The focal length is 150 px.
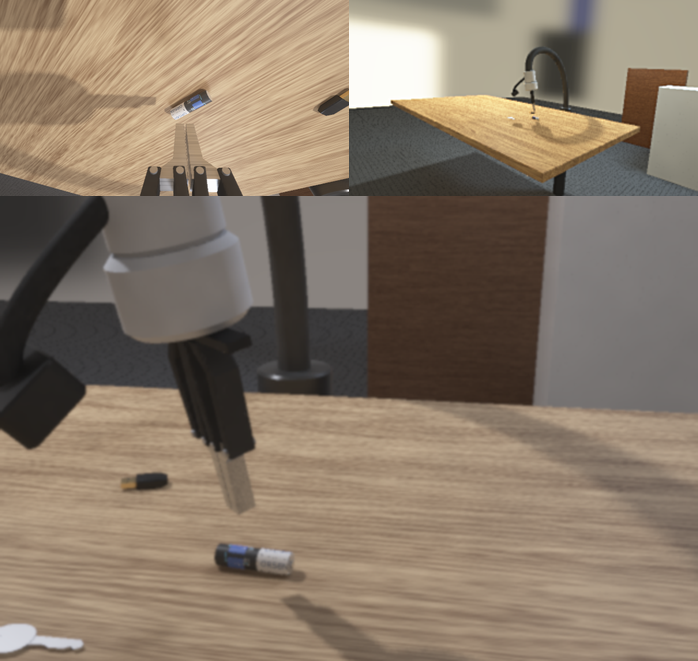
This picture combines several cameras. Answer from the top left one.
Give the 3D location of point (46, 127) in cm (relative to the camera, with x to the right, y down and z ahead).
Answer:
(-18.7, 4.2, 21.2)

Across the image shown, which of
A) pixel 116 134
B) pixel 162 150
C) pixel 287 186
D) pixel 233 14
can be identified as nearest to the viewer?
pixel 233 14

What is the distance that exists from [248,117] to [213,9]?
0.14 metres

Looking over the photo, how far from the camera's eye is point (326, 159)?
0.26 metres

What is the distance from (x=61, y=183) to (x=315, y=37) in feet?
1.68

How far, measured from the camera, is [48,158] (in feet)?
0.89

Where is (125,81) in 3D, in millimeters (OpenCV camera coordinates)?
(-54, -18, 159)

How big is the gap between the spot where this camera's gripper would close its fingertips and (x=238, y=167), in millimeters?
217

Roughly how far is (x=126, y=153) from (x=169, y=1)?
0.24 meters

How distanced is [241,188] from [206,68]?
0.35 metres

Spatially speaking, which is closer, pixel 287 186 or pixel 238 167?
pixel 238 167

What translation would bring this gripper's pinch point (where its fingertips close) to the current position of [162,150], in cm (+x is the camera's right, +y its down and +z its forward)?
(-3.0, 6.1, 11.8)

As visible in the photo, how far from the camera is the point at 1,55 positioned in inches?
5.60

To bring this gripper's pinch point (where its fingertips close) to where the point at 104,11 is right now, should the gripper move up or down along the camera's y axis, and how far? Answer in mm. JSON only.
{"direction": "up", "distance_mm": 97}

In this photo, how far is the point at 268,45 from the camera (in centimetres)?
13.2

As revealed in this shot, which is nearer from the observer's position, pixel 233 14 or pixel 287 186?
pixel 233 14

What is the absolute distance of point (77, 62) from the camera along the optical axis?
0.15 metres

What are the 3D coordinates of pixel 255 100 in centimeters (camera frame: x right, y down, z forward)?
(9.7, 0.3, 17.4)

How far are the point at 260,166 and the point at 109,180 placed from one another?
1.041 feet

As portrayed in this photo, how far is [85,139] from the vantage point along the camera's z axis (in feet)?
0.75

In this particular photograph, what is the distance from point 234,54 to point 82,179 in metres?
0.39

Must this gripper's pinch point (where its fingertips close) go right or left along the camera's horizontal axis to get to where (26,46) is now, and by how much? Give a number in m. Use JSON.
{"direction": "left", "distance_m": 0.148}

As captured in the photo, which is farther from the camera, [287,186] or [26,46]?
[287,186]

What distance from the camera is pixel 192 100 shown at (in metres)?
0.16

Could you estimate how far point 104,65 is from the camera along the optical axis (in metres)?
0.15

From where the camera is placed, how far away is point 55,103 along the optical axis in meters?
0.18

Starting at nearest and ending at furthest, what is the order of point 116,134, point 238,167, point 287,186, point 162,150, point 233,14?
point 233,14, point 116,134, point 162,150, point 238,167, point 287,186
